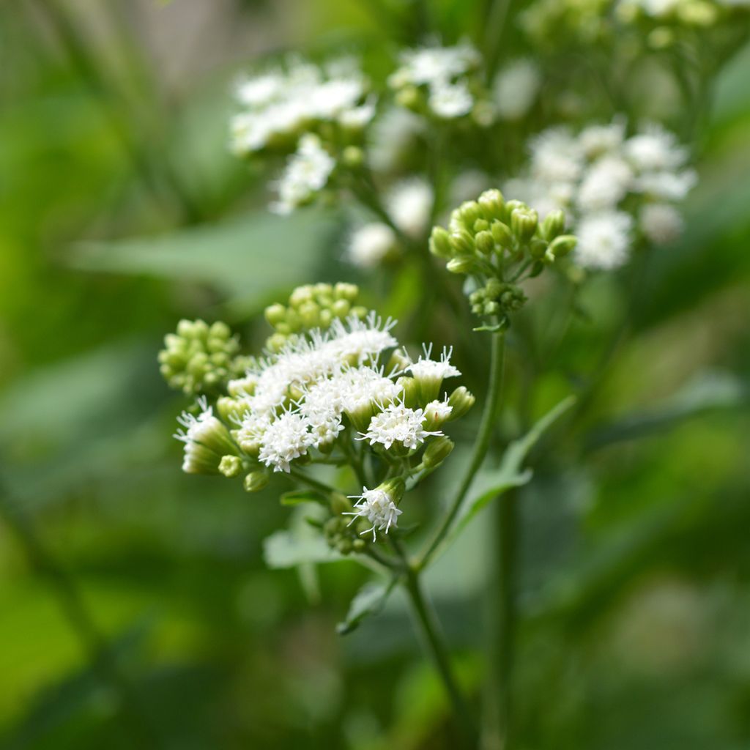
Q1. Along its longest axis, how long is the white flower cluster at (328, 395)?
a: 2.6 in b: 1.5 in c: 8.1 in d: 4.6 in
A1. b

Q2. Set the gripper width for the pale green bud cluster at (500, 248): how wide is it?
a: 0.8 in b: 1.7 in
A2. a

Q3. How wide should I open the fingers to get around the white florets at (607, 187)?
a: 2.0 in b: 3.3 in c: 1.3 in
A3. c

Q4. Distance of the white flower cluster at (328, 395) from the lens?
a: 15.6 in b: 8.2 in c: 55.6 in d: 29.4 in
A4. b

